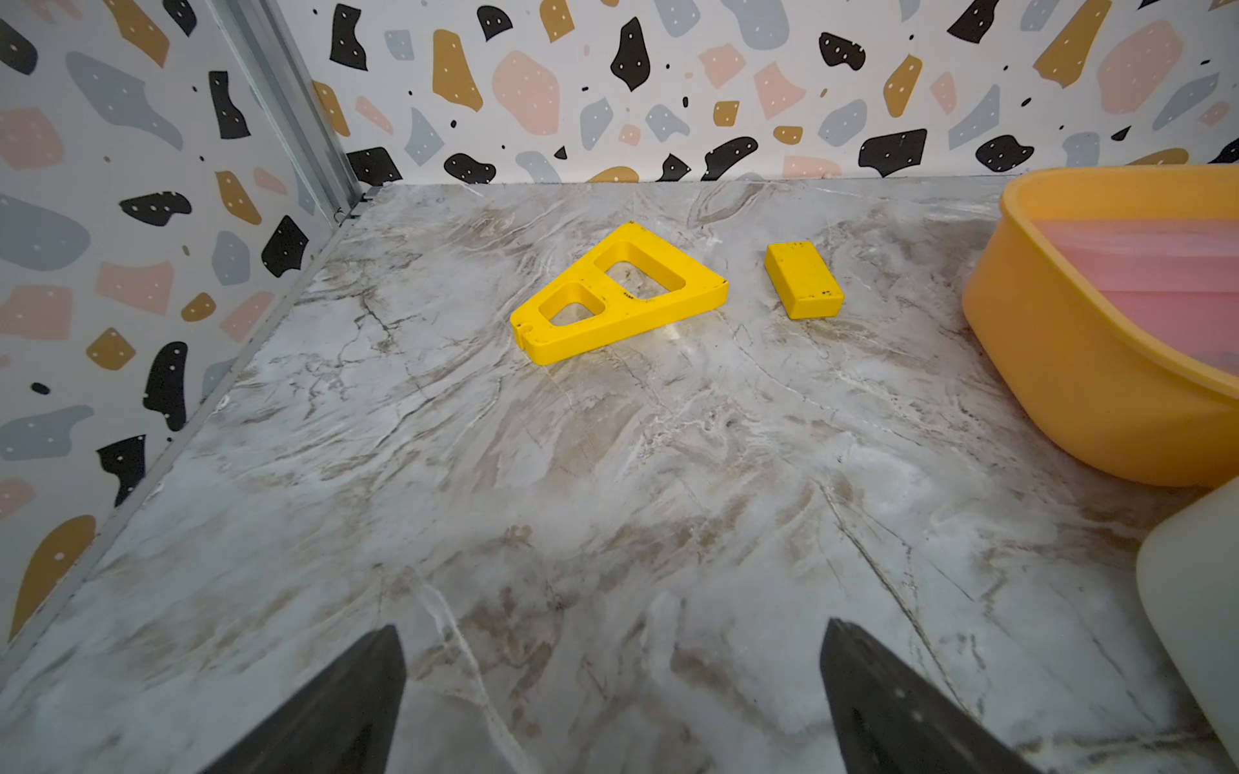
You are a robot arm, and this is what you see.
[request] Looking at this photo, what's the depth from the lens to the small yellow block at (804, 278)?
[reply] ~27.0 centimetres.
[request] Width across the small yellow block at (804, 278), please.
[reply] ~3.5 centimetres.
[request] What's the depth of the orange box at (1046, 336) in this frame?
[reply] ~19.3 centimetres.
